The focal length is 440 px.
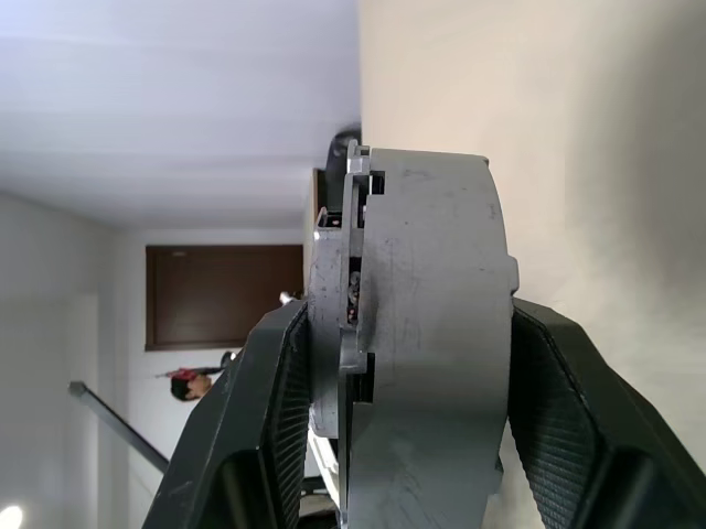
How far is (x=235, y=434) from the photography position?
0.197ft

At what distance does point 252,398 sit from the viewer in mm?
64

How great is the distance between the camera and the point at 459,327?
7.6 cm

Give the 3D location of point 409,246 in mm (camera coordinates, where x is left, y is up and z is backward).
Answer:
(-12, 4, -83)

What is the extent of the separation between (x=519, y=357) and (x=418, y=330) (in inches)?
0.89

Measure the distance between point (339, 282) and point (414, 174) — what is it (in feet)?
0.096

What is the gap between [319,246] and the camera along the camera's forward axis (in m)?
0.091

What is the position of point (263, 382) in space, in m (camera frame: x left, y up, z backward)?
(0.013, -0.018, -0.066)

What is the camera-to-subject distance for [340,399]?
77mm

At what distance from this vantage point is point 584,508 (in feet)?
0.204

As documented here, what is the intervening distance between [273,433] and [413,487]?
3.5 centimetres

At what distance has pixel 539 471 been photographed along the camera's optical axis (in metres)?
0.075

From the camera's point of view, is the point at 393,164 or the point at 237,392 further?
the point at 393,164

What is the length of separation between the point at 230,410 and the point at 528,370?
5.3cm

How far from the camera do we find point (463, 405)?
0.074m

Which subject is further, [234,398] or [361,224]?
[361,224]

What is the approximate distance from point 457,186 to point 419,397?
0.144 ft

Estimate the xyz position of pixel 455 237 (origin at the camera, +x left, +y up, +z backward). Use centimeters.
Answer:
(-2.0, 0.6, -8.3)

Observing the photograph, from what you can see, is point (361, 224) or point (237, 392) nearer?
point (237, 392)

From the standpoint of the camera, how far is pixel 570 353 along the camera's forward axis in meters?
0.070

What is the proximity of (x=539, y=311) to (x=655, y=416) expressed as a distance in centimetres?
2.7
